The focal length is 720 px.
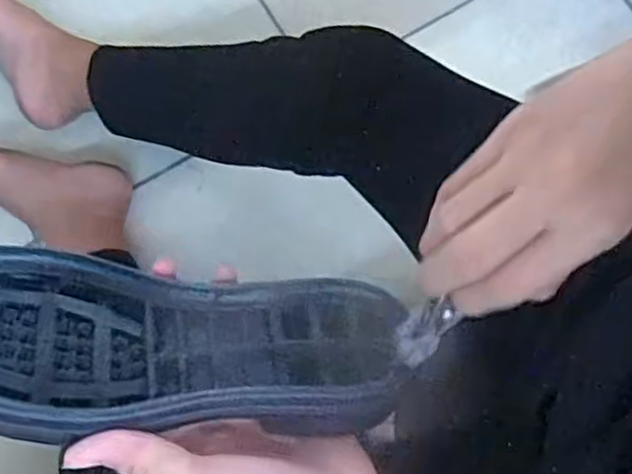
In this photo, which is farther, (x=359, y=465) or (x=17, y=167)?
(x=17, y=167)

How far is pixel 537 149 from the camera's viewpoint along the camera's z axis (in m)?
0.30

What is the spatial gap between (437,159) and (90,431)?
42.8 cm

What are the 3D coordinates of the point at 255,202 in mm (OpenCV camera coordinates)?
(-74, -42, 890)

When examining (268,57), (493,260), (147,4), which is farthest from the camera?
(147,4)

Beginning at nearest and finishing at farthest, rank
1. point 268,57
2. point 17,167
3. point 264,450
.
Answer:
point 264,450 → point 268,57 → point 17,167

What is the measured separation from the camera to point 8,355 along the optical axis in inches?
12.79

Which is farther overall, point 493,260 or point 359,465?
point 359,465

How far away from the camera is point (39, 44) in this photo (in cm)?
88.2

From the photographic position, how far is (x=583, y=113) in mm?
304

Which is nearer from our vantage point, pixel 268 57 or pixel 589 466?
pixel 589 466

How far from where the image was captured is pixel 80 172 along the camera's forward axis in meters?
0.85

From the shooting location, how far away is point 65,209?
0.84m

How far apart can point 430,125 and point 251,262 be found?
32.9 centimetres

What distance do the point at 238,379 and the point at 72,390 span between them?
0.244ft

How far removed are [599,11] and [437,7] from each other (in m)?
0.20

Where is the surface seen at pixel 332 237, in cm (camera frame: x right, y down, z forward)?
(2.0, 0.2, 87.2)

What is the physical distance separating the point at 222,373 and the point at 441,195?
12.9 cm

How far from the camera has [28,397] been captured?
31.4 centimetres

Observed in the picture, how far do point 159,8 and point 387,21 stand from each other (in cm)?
30.7

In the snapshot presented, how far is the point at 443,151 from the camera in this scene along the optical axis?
2.114 ft

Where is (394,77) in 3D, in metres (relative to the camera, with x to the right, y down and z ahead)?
(0.071, -0.145, 0.661)

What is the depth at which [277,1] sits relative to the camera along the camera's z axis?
982 mm
